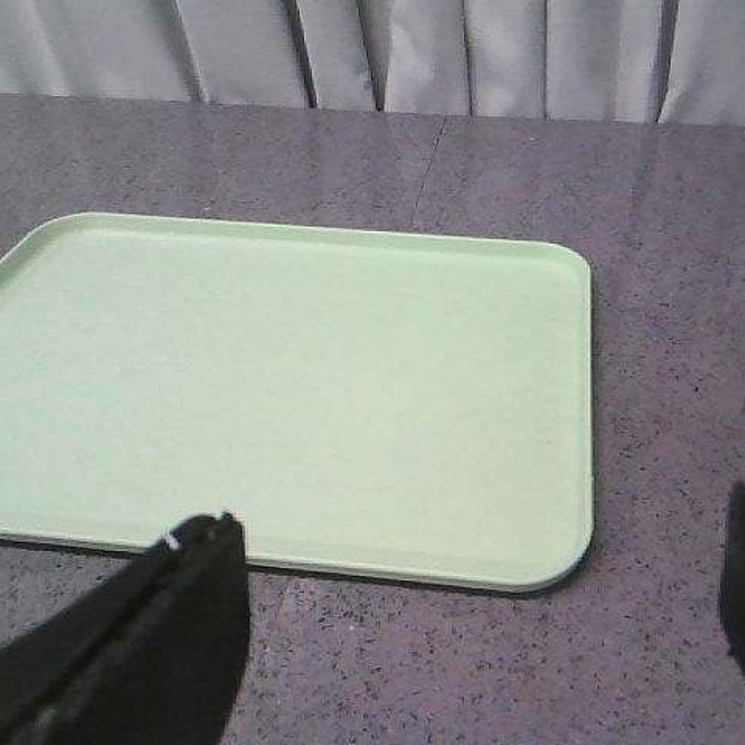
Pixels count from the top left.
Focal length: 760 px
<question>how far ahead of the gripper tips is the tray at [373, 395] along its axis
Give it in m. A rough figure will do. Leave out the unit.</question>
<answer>0.28</answer>
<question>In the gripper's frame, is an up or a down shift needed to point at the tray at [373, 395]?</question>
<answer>down</answer>
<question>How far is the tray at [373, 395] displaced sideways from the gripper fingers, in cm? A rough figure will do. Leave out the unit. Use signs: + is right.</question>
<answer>-5</answer>
